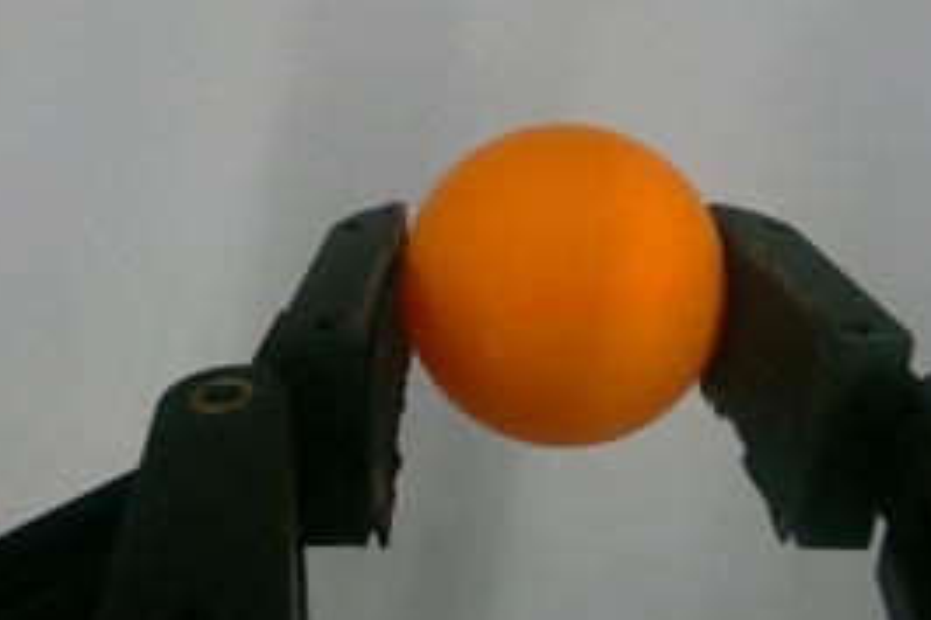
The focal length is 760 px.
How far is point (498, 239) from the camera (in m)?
0.08
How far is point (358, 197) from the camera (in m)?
0.28
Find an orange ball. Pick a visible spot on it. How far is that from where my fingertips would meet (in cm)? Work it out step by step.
Where the fingertips would meet: at (555, 268), depth ≈ 11.4 cm
Orange ball: at (565, 285), depth ≈ 7.5 cm
Ahead = object depth - fingertip depth = 7.5 - 11.4 = -3.9 cm
Right of the fingertips ≈ -0.2 cm
Down from the fingertips ≈ -0.1 cm
Straight-line distance = sqrt(ahead^2 + right^2 + down^2) = sqrt((-3.9)^2 + (-0.2)^2 + (-0.1)^2) = 3.9 cm
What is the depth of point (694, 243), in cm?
8.0
